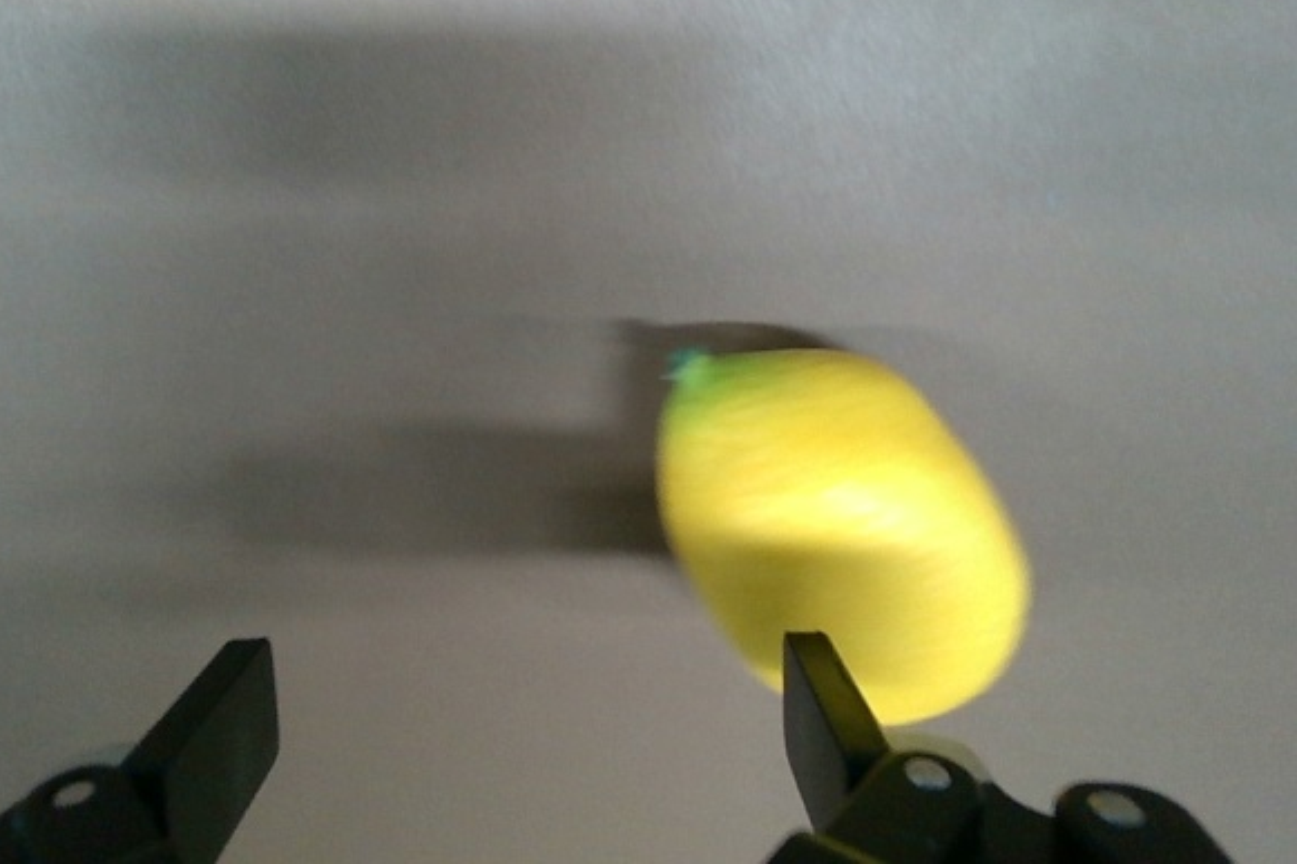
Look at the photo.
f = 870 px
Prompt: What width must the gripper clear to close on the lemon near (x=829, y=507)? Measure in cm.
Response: 5.6 centimetres.

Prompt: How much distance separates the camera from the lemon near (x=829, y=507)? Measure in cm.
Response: 14.4 centimetres.

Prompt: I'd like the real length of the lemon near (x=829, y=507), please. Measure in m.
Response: 0.079 metres.

